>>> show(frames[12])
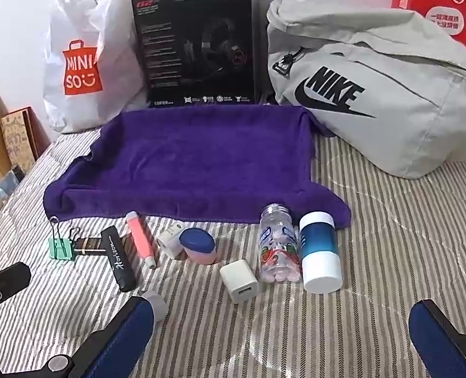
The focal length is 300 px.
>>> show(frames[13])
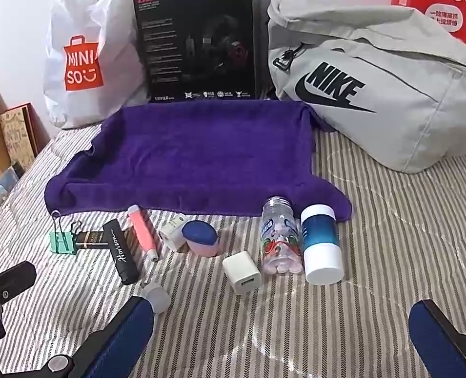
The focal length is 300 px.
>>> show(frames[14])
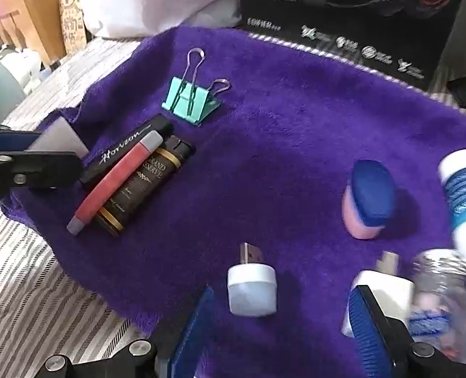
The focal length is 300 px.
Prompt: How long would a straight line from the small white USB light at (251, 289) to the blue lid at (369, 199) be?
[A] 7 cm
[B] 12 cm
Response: [A] 7 cm

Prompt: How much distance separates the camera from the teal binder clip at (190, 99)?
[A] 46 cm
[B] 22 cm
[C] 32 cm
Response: [B] 22 cm

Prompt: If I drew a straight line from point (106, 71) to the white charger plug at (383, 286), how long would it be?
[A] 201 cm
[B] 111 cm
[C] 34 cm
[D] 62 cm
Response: [C] 34 cm

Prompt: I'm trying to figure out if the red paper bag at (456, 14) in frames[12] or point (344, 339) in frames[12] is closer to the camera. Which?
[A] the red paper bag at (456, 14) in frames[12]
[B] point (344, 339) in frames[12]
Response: [B] point (344, 339) in frames[12]

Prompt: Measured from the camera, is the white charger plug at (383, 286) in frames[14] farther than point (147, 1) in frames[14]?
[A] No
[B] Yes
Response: [A] No

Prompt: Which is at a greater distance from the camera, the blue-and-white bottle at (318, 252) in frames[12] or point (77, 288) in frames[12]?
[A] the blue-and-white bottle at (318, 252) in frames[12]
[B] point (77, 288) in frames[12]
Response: [B] point (77, 288) in frames[12]

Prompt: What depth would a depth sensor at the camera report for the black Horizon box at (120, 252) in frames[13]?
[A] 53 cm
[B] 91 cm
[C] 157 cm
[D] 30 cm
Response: [D] 30 cm

